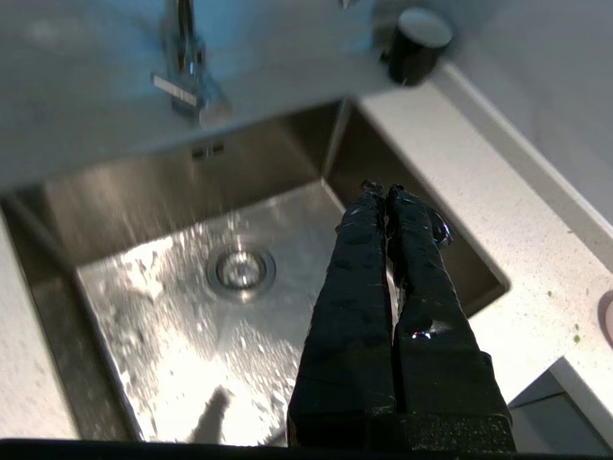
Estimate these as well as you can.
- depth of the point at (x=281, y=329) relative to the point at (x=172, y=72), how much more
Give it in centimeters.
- The point at (x=281, y=329) is 13.2 centimetres farther back.
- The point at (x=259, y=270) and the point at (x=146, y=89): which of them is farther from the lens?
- The point at (x=259, y=270) is farther.
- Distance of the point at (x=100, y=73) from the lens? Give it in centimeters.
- Looks like 54.8 centimetres.
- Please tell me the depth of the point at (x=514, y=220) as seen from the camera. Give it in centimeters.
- The point at (x=514, y=220) sits about 58.1 centimetres away.
